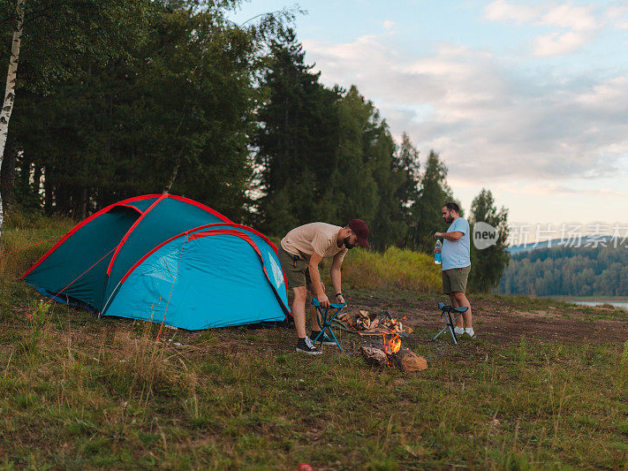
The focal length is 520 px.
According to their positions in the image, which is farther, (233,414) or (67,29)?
(67,29)

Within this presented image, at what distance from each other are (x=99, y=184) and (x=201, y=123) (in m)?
4.79

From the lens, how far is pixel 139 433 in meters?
3.52

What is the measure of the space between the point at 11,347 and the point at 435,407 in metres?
4.37

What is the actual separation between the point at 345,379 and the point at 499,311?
28.7ft

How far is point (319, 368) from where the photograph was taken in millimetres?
5379

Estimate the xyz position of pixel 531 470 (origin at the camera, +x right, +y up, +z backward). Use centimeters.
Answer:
(131, -141, -313)

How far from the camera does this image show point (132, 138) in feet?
68.0

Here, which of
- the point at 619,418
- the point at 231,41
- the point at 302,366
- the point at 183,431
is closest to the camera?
the point at 183,431

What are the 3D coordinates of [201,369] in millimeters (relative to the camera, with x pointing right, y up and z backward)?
(-1094, -1309, -5085)

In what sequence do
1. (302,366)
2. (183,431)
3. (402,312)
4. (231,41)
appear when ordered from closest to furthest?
1. (183,431)
2. (302,366)
3. (402,312)
4. (231,41)

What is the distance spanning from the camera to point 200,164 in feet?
64.9

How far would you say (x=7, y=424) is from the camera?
11.8ft

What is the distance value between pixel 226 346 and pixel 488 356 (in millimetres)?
3298

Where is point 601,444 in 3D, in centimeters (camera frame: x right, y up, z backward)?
(205, -149, -371)

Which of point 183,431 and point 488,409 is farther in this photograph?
point 488,409

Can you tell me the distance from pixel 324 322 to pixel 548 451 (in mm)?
3214

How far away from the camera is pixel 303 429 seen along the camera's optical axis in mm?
3770

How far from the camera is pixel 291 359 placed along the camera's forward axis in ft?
19.1

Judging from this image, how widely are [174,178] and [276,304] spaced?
13.8 meters

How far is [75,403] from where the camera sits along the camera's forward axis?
154 inches

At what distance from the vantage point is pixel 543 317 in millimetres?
11979

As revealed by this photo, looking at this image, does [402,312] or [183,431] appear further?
[402,312]
